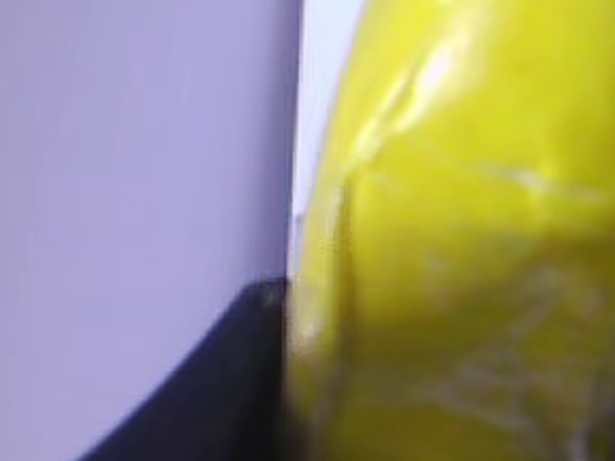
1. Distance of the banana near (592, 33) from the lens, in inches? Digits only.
3.3
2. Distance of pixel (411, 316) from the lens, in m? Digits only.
0.095
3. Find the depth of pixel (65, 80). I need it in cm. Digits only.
39.9
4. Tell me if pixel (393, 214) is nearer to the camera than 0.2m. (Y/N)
Y
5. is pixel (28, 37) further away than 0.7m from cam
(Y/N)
N
